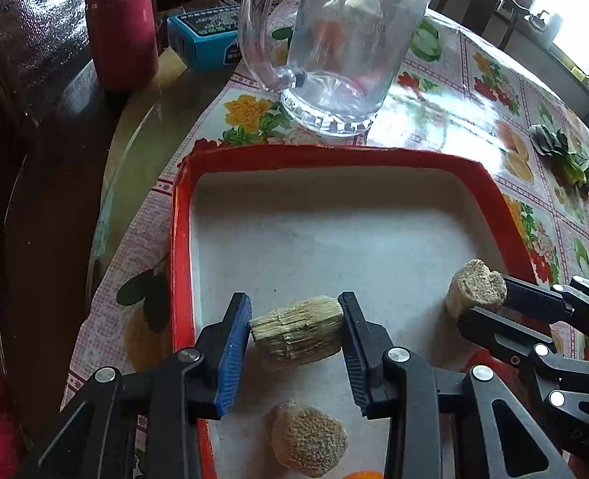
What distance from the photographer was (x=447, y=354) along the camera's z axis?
0.139 m

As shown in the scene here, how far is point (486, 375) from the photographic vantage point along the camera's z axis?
6.4cm

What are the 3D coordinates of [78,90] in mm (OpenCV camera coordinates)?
(-254, -171, 231)

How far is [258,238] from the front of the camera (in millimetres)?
150

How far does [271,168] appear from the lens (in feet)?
0.502

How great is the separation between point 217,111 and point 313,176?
96 millimetres

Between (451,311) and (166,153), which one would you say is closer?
(451,311)

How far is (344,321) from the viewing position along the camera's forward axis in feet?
0.348

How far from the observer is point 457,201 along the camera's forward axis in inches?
7.31

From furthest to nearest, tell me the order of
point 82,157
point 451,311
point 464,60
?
point 464,60, point 82,157, point 451,311

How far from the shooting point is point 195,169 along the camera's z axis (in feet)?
0.444

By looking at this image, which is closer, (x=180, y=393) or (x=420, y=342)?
(x=180, y=393)

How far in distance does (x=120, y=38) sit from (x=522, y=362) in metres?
0.365

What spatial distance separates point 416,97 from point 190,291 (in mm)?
272

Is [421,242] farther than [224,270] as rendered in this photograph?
Yes

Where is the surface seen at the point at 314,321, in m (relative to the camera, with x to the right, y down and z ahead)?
(0.008, 0.031, 0.106)

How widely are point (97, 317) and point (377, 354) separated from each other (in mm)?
129

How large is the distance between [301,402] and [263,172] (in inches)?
4.70

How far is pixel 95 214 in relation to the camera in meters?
0.170

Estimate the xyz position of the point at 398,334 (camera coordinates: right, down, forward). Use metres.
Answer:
(0.055, 0.051, 0.140)

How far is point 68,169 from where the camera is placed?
184 mm

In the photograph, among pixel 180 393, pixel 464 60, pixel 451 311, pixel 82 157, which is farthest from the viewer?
pixel 464 60
